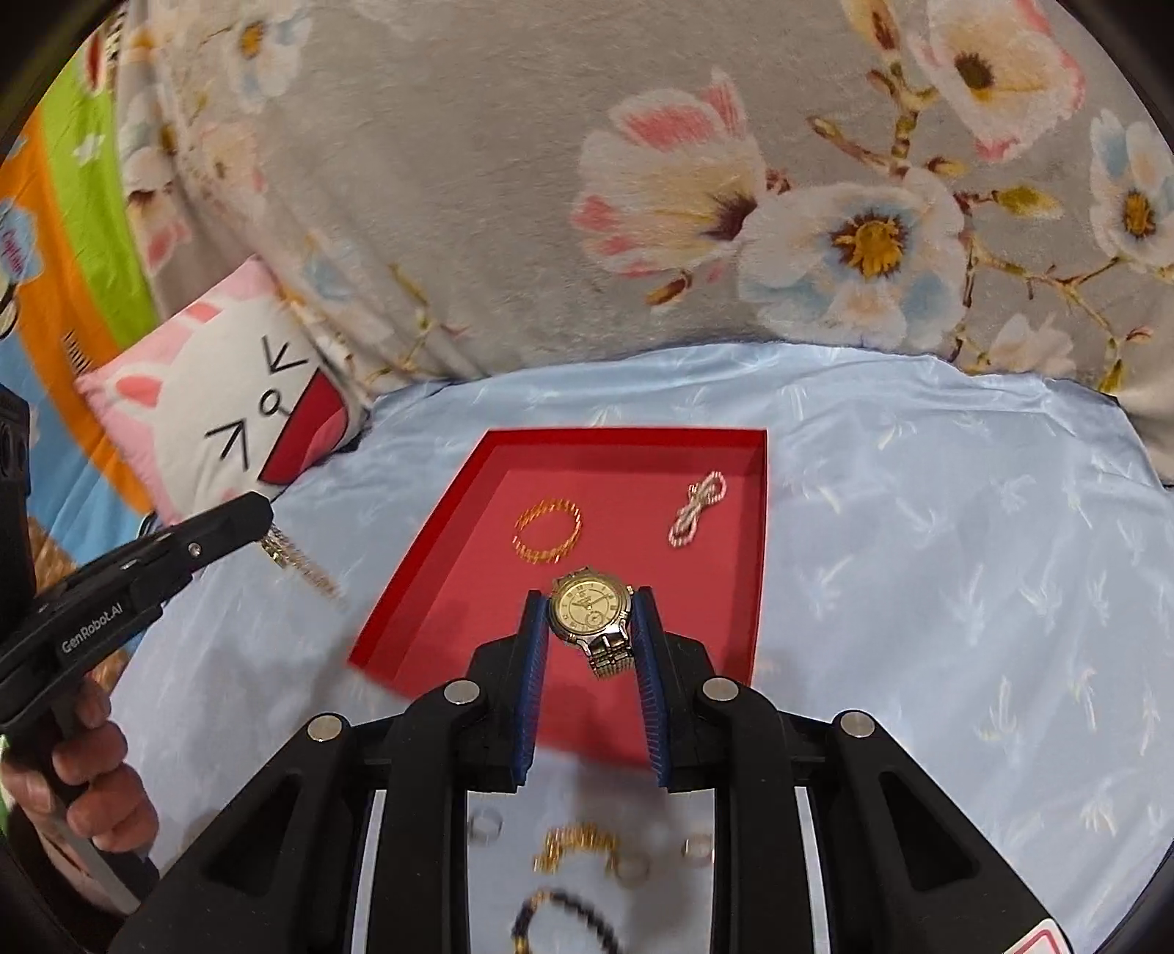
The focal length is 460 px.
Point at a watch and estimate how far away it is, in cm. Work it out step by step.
Pixel: (588, 601)
Edge pixels: (590, 568), (591, 668)
Apparent span = sqrt((591 - 590)**2 + (668 - 568)**2) = 100 px
True span ~ 2.7 cm
Distance from the camera = focal length * true span / apparent span = 460 * 2.7 / 100 = 12.4 cm
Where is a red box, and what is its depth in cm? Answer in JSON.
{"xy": [458, 588], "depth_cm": 34.0}
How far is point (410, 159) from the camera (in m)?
0.321
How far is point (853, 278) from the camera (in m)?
0.318
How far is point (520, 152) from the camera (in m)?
0.305
